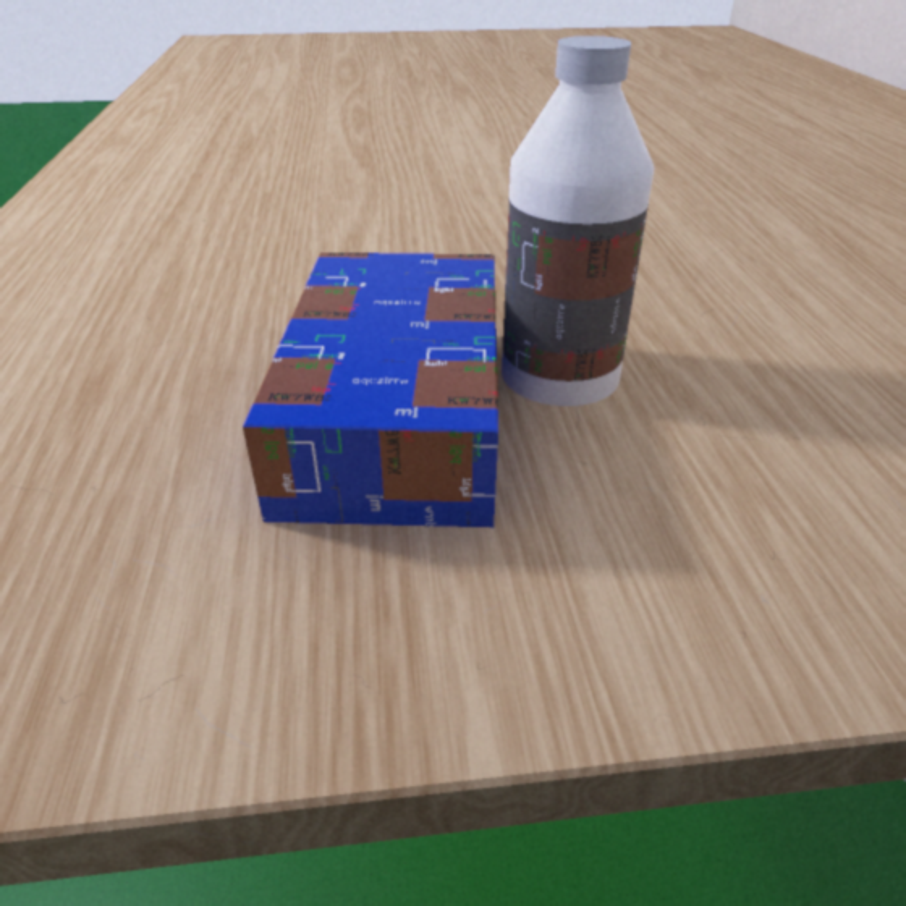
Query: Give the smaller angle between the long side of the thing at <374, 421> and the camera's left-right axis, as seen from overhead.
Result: ~88°.
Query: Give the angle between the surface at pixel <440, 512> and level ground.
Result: ~90°.
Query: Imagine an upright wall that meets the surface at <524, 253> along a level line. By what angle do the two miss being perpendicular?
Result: ~90°.
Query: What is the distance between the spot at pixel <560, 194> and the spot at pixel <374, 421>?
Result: ~129 mm.
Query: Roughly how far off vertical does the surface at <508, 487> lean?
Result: ~90°.
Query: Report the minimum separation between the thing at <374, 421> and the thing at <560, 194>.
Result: ~5 mm.
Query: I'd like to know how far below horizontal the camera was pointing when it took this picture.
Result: ~38°.
